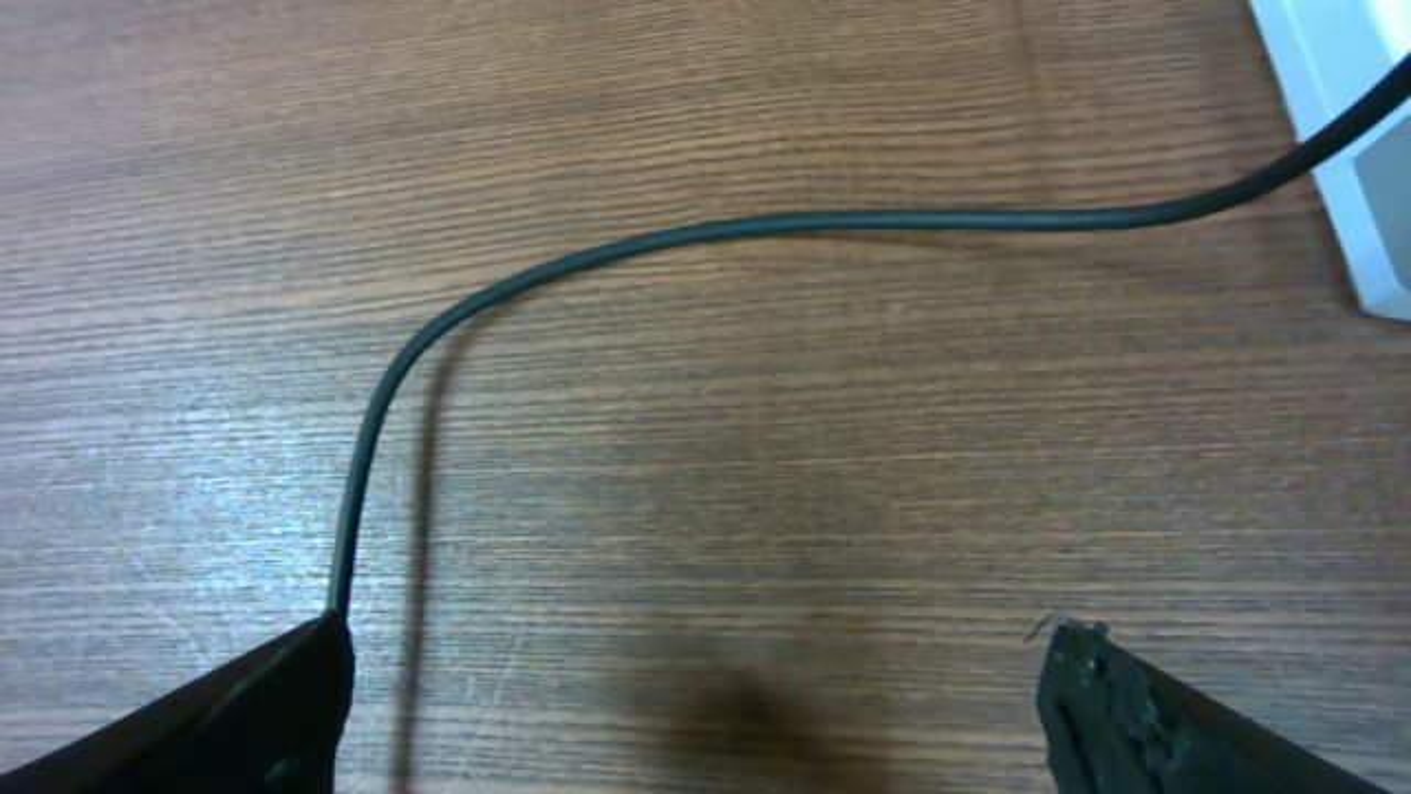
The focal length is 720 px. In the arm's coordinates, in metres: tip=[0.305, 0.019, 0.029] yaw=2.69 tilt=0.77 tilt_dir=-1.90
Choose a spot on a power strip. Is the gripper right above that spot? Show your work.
Power strip: at (1339, 40)
Where the gripper would land: (723, 654)
Offset right in the picture ≈ 0.121 m
Offset up in the picture ≈ 0.113 m
Picture right, in the arm's axes = (cos(yaw), sin(yaw)) = (cos(2.69), sin(2.69)) = (-0.900, 0.436)
Picture up, in the arm's axes = (-sin(yaw), cos(yaw)) = (-0.436, -0.900)
Move = offset right × picture right + offset up × picture up = 0.121 × (-0.900, 0.436) + 0.113 × (-0.436, -0.900) = (-0.158, -0.049) m
New position = tip + move = (0.305, 0.019) + (-0.158, -0.049) = (0.147, -0.030) m
Length of the move = √((-0.158)² + (-0.049)²) = 0.165 m
Lined up (within 0.02 m)? 0.165 ≥ 0.02, so no
